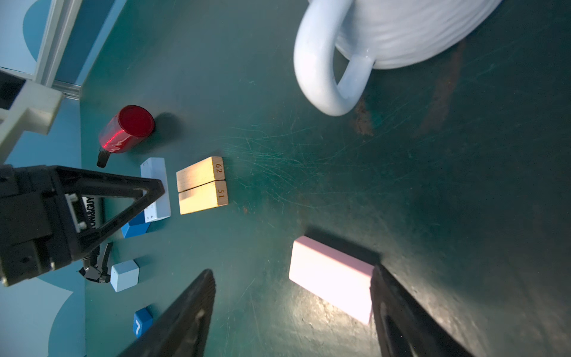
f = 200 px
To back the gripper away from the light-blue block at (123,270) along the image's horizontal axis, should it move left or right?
Right
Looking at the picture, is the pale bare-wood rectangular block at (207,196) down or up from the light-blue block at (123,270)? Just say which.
Up
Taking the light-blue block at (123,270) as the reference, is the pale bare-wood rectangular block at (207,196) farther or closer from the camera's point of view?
Closer
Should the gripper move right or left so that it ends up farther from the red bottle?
Right
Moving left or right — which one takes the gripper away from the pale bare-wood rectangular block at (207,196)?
Right
